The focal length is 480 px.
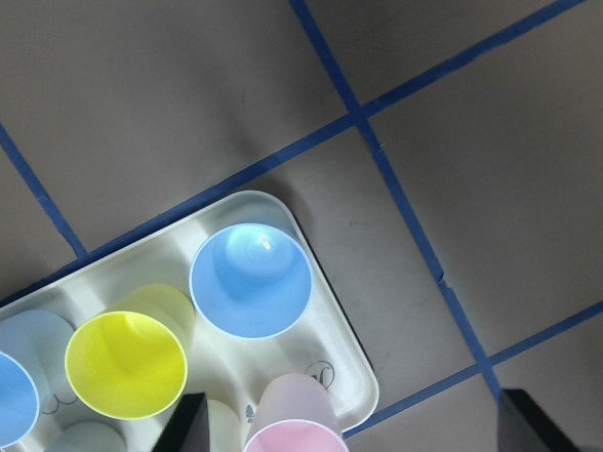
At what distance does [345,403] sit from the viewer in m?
0.400

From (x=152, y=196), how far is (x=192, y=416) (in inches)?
10.40

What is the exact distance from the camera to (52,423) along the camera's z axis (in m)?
0.395

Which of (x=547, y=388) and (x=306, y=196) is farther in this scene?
(x=547, y=388)

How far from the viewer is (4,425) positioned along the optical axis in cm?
31.3

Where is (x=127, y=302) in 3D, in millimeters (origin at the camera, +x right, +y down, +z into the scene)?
(-117, 52, 322)

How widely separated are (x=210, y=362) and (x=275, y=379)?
0.180ft

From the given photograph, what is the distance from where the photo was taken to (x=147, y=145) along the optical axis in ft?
1.185

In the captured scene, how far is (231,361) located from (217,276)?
0.096 m

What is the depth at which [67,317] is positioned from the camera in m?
0.384

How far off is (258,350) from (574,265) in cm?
27.0

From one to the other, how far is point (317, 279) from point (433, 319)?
0.344 feet

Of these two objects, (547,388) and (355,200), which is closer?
(355,200)

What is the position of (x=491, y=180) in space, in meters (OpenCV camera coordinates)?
(0.150, -0.036, 0.371)

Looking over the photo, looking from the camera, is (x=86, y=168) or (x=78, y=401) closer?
(x=86, y=168)

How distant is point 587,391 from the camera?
1.343ft

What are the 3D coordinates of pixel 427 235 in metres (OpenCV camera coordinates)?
(0.101, 0.007, 0.380)

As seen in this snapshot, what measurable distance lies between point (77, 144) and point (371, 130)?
0.221 m

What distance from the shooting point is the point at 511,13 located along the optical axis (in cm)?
34.7

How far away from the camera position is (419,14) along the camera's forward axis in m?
0.346

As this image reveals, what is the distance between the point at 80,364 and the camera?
0.316 meters
